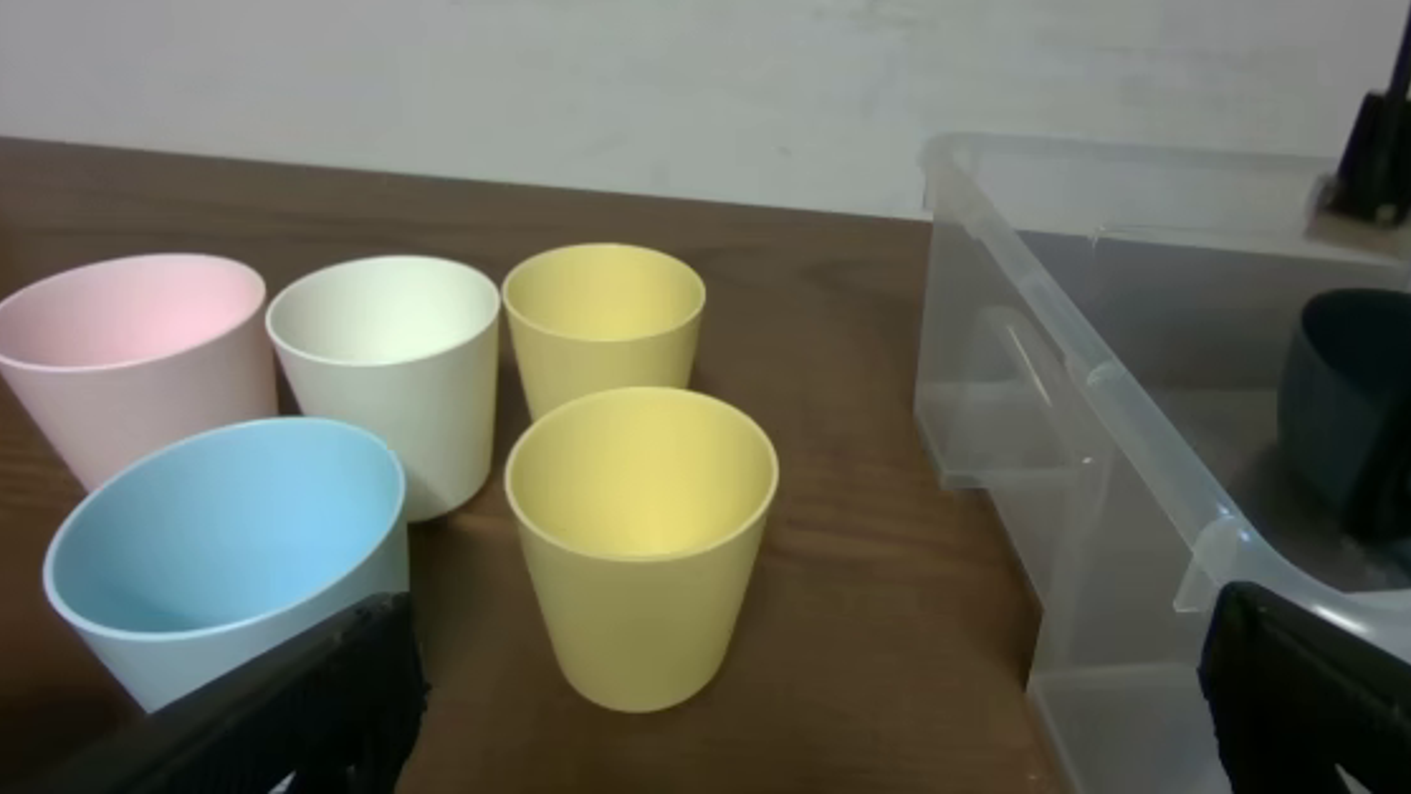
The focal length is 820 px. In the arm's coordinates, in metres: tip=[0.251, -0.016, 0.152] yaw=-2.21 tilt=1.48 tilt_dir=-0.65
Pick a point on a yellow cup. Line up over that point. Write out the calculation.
Yellow cup: pixel (643, 469)
Where the gripper would land: below the image
Error right in the image ~ -0.037 m
Error up in the image ~ 0.146 m
Image right, in the arm's axes = (cos(yaw), sin(yaw)) = (cos(-2.21), sin(-2.21)) = (-0.597, -0.803)
Image up, in the arm's axes = (-sin(yaw), cos(yaw)) = (0.803, -0.597)
Move = error right * image right + error up * image up = -0.037 * (-0.597, -0.803) + 0.146 * (0.803, -0.597) = (0.139, -0.057) m
New position = tip + move = (0.251, -0.016) + (0.139, -0.057) = (0.390, -0.073) m
Distance to move = sqrt(0.139**2 + (-0.057)**2) = 0.150 m
Already lined up (within 0.02 m)? 0.150 >= 0.02, so no
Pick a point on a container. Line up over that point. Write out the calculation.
Container: pixel (1103, 426)
Where the gripper would land: below the image
Error right in the image ~ 0.091 m
Error up in the image ~ 0.116 m
Image right, in the arm's axes = (cos(yaw), sin(yaw)) = (cos(-2.21), sin(-2.21)) = (-0.597, -0.803)
Image up, in the arm's axes = (-sin(yaw), cos(yaw)) = (0.803, -0.597)
Move = error right * image right + error up * image up = 0.091 * (-0.597, -0.803) + 0.116 * (0.803, -0.597) = (0.039, -0.142) m
New position = tip + move = (0.251, -0.016) + (0.039, -0.142) = (0.290, -0.158) m
Distance to move = sqrt(0.039**2 + (-0.142)**2) = 0.147 m
Already lined up (within 0.02 m)? 0.147 >= 0.02, so no
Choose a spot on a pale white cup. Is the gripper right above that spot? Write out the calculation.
Pale white cup: pixel (383, 324)
Where the gripper would land: below the image
Error right in the image ~ -0.153 m
Error up in the image ~ 0.215 m
Image right, in the arm's axes = (cos(yaw), sin(yaw)) = (cos(-2.21), sin(-2.21)) = (-0.597, -0.803)
Image up, in the arm's axes = (-sin(yaw), cos(yaw)) = (0.803, -0.597)
Move = error right * image right + error up * image up = -0.153 * (-0.597, -0.803) + 0.215 * (0.803, -0.597) = (0.264, -0.005) m
New position = tip + move = (0.251, -0.016) + (0.264, -0.005) = (0.515, -0.021) m
Distance to move = sqrt(0.264**2 + (-0.005)**2) = 0.264 m
Lined up (within 0.02 m)? 0.264 >= 0.02, so no
